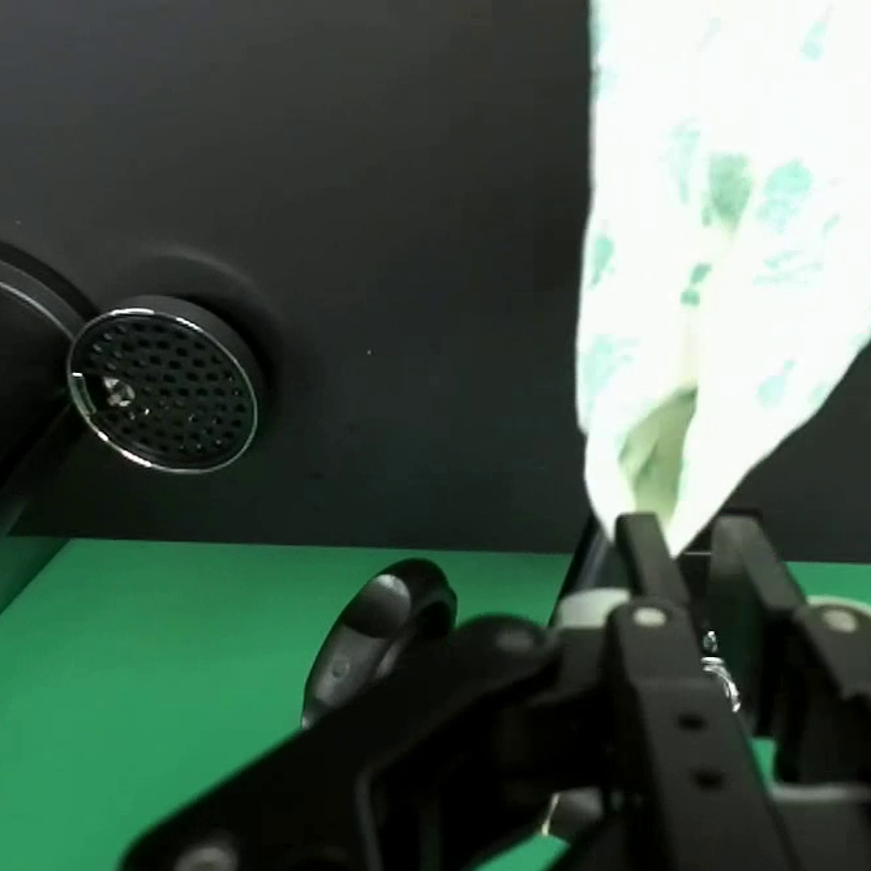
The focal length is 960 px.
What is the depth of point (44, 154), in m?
0.419
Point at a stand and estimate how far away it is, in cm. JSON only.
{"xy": [372, 639], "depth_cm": 29.9}
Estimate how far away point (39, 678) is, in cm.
62.9
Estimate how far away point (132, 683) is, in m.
0.636
